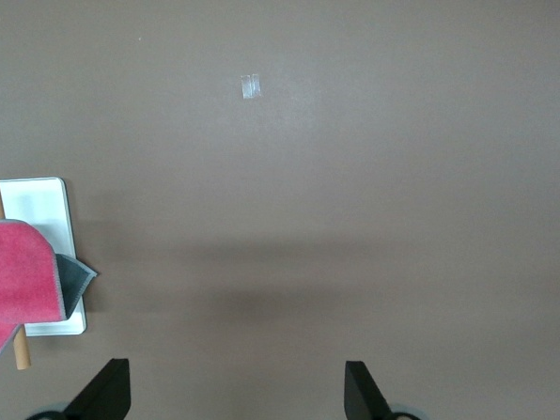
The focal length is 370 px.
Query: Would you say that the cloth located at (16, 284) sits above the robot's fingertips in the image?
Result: Yes.
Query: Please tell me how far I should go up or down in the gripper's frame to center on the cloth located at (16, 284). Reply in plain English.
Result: Move the gripper 28 millimetres down.
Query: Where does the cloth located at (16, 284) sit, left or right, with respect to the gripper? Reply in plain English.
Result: Left, no doubt.
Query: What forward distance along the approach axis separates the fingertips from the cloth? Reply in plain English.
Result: Something like 272 millimetres.
